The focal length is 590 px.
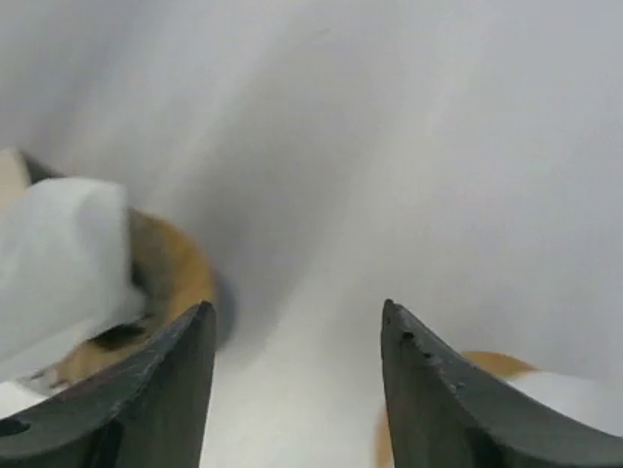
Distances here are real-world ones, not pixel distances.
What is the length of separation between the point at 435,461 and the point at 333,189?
43.7 cm

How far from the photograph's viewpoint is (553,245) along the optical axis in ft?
1.598

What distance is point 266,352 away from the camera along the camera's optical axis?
49.7 centimetres

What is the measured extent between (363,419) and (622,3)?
433mm

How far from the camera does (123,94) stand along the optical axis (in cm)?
56.2

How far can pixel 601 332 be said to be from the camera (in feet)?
1.539

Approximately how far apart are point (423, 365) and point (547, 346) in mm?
415

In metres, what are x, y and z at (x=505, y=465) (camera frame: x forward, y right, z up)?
(0.059, 0.020, -0.024)

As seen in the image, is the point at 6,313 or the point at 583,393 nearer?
the point at 6,313

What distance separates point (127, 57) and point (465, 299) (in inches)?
15.39

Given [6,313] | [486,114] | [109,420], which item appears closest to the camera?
[109,420]

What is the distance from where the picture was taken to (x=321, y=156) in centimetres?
52.7

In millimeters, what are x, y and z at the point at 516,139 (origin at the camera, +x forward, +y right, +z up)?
(509, 179, 82)

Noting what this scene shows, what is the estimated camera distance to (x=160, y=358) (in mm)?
102

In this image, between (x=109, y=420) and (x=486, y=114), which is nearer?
(x=109, y=420)

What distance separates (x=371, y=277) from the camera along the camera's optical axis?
1.639 ft

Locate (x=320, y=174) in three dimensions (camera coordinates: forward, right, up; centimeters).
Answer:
(52.3, 0.8, 5.3)

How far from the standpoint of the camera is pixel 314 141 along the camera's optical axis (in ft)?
1.740

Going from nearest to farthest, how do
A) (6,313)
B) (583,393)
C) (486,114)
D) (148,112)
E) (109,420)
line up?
(109,420), (6,313), (583,393), (486,114), (148,112)

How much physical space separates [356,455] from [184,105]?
0.348m

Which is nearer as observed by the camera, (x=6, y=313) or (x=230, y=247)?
(x=6, y=313)

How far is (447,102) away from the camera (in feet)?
1.716

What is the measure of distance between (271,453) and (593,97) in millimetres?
411
